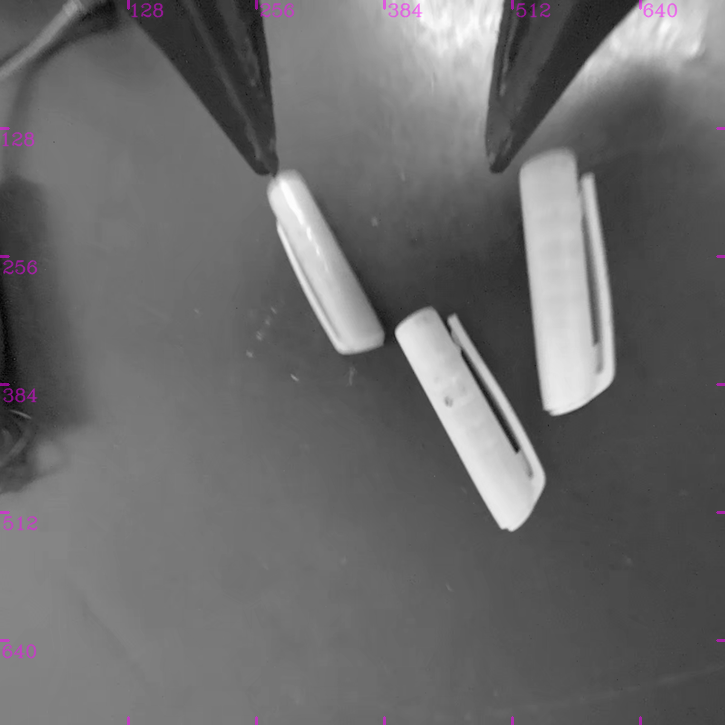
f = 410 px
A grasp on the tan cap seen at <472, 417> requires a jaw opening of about 0.02 meters.
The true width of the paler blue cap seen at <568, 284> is 0.02 meters.
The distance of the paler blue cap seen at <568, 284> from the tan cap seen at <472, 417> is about 0.04 meters.
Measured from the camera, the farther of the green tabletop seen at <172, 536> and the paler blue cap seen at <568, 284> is the green tabletop.
